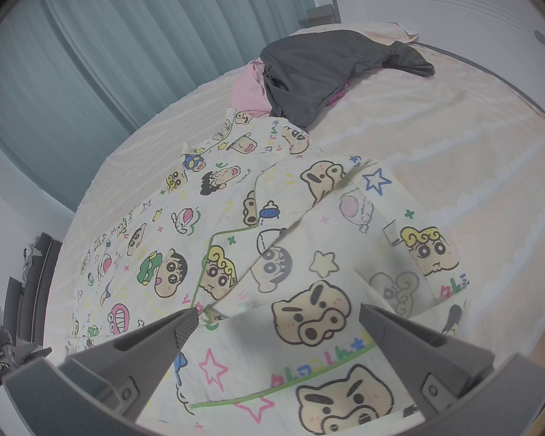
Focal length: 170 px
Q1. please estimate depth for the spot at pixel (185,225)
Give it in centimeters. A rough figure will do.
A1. The camera is 20 cm from the spot at pixel (185,225).

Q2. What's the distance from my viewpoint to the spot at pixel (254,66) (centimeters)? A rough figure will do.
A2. Close to 29 cm.

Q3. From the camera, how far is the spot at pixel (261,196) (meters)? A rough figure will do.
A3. I'd say 0.16 m.

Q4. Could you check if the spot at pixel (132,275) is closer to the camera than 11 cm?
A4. No.

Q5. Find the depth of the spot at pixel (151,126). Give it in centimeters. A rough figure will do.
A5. 70 cm from the camera.

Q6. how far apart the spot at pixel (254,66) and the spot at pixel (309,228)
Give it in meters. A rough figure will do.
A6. Looks like 0.36 m.

